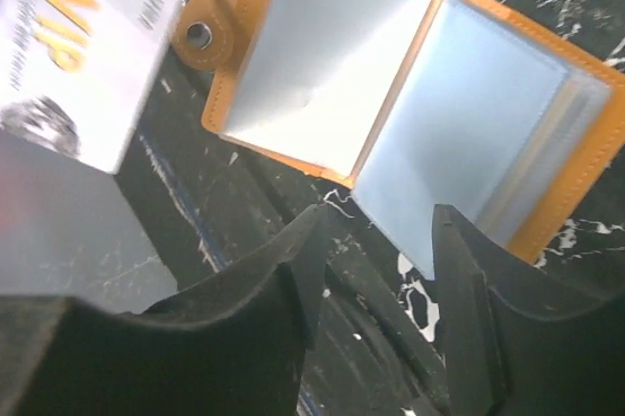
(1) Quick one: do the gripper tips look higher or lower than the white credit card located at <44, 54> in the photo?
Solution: Lower
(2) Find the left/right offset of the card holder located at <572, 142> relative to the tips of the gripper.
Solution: Right 6.3 cm
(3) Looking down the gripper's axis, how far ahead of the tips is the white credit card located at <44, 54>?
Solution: 2.0 cm
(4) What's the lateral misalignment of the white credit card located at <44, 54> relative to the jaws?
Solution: Left 8.7 cm
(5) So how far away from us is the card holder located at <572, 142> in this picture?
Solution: 16.0 cm
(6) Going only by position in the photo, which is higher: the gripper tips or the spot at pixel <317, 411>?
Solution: The gripper tips
